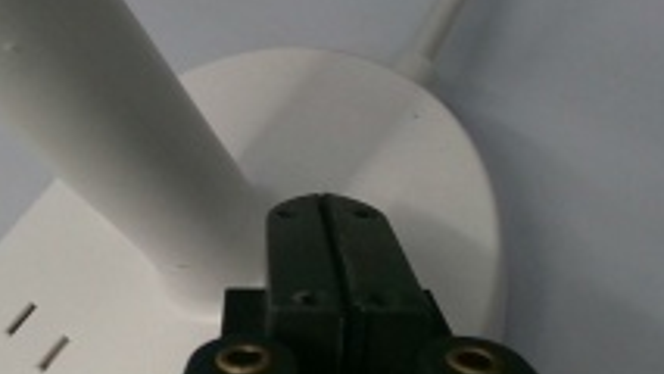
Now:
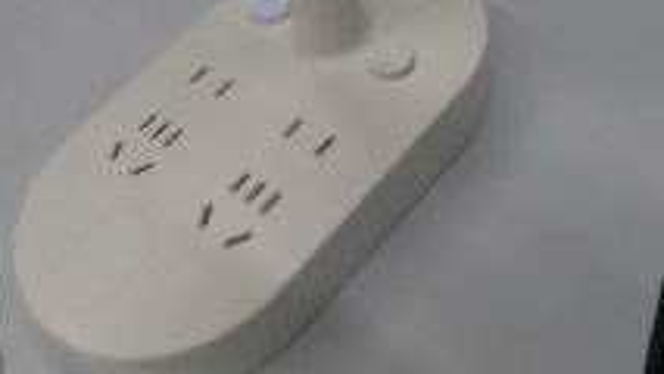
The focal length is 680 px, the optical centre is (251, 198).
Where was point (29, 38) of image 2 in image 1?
out of view
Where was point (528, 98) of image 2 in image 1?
[578, 321]
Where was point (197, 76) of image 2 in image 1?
[16, 325]
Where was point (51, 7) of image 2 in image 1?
out of view
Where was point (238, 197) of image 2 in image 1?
out of view
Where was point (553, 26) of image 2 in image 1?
[612, 169]
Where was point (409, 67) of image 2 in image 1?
hidden
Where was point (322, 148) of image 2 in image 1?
out of view
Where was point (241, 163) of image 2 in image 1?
out of view
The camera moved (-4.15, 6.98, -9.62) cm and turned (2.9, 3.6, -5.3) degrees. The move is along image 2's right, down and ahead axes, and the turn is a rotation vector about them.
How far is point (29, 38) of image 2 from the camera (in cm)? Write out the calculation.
In image 1: out of view, so can't triangulate
Depth ≈ 31.9 cm
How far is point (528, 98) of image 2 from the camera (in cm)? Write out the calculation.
In image 1: (578, 321)
Lens distortion: small
Without the rotation = (578, 321) rotated by (-2.9, -3.6, 5.3) degrees = (516, 380)
Parallax in y = 380 - 98 = 282 px
Pixels from centre = 380 - 198 = 182 px
Depth = (focal length × move down - pixels from centre × move ahead) / parallax = (680 × 6.98 - 182 × (-9.62)) / 282 = (4746.4 - (-1750.84)) / 282 = 6497.24 / 282 = 23.0 cm
